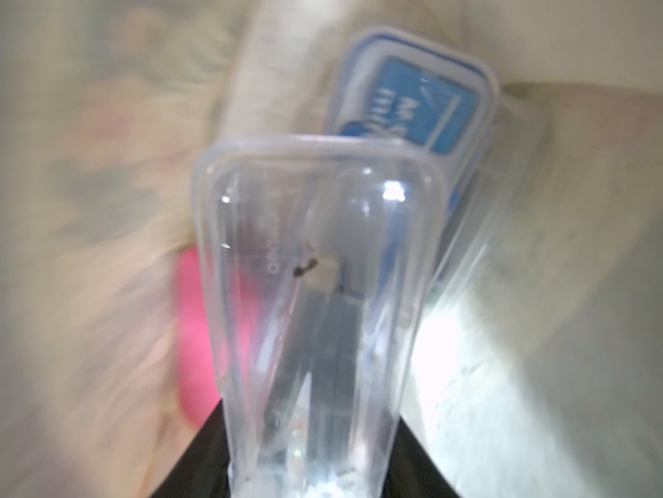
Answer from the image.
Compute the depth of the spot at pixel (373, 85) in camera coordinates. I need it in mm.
95 mm.

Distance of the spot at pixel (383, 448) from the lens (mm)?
78 mm.

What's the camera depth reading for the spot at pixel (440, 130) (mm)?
97 mm.

